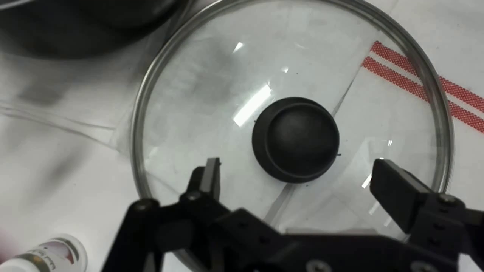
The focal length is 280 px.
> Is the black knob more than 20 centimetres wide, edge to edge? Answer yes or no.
No.
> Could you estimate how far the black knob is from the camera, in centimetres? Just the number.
19.5
